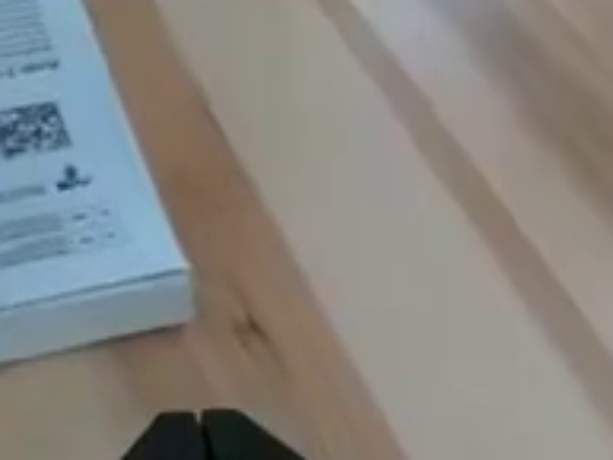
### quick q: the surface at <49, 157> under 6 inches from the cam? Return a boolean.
False

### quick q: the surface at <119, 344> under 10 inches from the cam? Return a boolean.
True

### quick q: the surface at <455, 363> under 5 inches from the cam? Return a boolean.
False

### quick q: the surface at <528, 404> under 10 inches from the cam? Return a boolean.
True

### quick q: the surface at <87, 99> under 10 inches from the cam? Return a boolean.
True

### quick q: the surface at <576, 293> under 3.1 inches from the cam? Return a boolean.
False

